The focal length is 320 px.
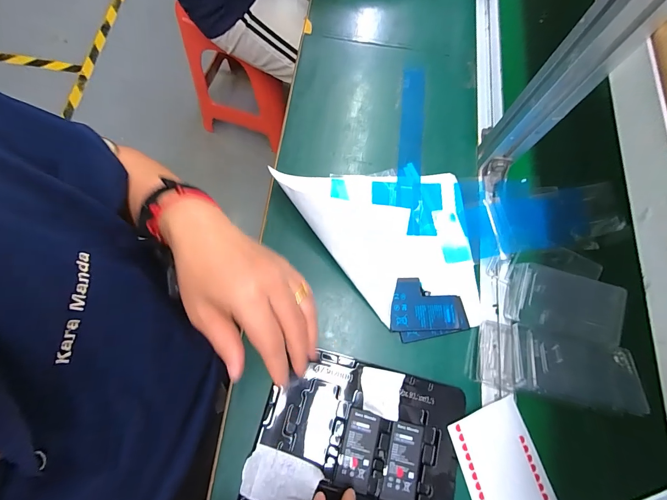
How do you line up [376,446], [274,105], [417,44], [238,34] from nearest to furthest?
[376,446] < [417,44] < [238,34] < [274,105]

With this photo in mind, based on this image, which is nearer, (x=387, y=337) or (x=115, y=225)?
(x=115, y=225)

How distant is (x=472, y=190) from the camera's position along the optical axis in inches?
17.43

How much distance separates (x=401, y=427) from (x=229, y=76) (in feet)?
4.683

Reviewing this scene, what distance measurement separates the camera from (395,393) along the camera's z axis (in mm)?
361

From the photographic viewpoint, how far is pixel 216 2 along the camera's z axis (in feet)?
2.365

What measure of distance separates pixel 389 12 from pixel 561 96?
376 mm

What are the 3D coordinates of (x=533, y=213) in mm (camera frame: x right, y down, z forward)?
(269, -49, 425)

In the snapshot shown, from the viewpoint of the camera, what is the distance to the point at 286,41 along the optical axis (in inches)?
29.14

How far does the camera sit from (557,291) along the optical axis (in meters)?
0.401

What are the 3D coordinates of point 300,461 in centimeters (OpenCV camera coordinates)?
(-3.6, 22.8, 34.1)

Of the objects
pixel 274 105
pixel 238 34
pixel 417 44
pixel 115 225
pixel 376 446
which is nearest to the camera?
pixel 115 225

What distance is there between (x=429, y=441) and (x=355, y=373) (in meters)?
0.109

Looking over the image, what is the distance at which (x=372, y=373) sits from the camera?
367 millimetres

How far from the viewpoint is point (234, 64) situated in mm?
1318

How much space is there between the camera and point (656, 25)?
0.258 metres

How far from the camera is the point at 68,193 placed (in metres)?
0.216

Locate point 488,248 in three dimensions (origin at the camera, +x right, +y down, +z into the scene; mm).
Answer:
(203, -2, 414)

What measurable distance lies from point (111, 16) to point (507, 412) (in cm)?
199.7

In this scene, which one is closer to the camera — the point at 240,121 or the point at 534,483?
the point at 534,483

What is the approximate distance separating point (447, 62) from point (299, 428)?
0.582 metres

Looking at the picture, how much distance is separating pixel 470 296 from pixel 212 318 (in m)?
0.314

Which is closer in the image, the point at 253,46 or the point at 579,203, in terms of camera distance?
the point at 579,203
